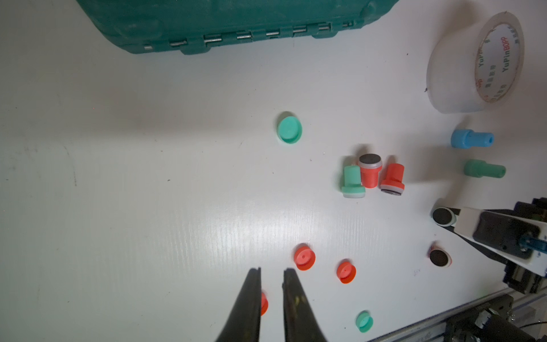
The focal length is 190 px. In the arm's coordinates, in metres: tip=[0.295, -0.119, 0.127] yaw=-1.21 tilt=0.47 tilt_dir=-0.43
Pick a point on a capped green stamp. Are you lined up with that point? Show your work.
Capped green stamp: at (484, 168)
Going straight down, the gripper lands at: (236, 206)
Error right in the picture ≈ 0.365 m
Error up in the picture ≈ 0.022 m
Picture right, in the arm's axes = (cos(yaw), sin(yaw)) = (cos(-1.21), sin(-1.21)) = (0.353, -0.936)
Picture up, in the arm's axes = (-sin(yaw), cos(yaw)) = (0.936, 0.353)
Move = error right × picture right + error up × picture up = 0.365 × (0.353, -0.936) + 0.022 × (0.936, 0.353) = (0.149, -0.334) m
Goal = tip + move = (0.295, -0.119) + (0.149, -0.334) = (0.444, -0.453) m
Distance to move = √(0.149² + (-0.334)²) = 0.366 m
Lined up (within 0.02 m)? 0.366 ≥ 0.02, so no
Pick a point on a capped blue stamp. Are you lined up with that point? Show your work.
Capped blue stamp: at (470, 139)
Going straight down, the gripper lands at: (236, 206)
Error right in the picture ≈ 0.321 m
Error up in the picture ≈ 0.063 m
Picture right, in the arm's axes = (cos(yaw), sin(yaw)) = (cos(-1.21), sin(-1.21)) = (0.353, -0.936)
Picture up, in the arm's axes = (-sin(yaw), cos(yaw)) = (0.936, 0.353)
Move = error right × picture right + error up × picture up = 0.321 × (0.353, -0.936) + 0.063 × (0.936, 0.353) = (0.172, -0.278) m
Goal = tip + move = (0.295, -0.119) + (0.172, -0.278) = (0.467, -0.397) m
Distance to move = √(0.172² + (-0.278)²) = 0.327 m
Lined up (within 0.02 m)? 0.327 ≥ 0.02, so no
